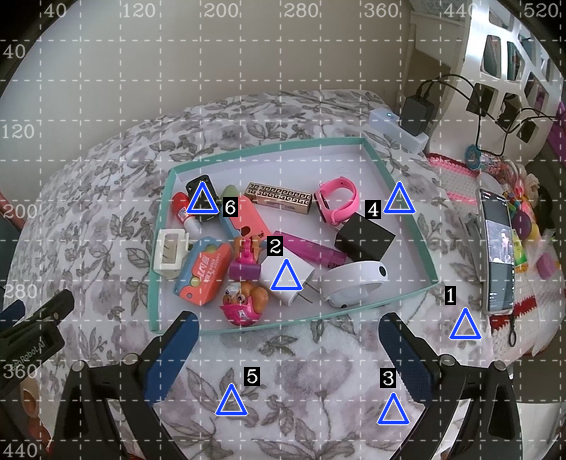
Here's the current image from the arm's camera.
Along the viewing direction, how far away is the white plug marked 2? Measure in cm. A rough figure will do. 19 centimetres
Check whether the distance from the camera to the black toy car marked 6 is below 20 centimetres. No
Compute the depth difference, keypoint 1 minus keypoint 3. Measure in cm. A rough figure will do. 3 centimetres
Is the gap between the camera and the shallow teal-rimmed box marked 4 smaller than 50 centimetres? Yes
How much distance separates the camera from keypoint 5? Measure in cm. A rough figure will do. 17 centimetres
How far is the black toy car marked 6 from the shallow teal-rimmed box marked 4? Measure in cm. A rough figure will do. 24 centimetres
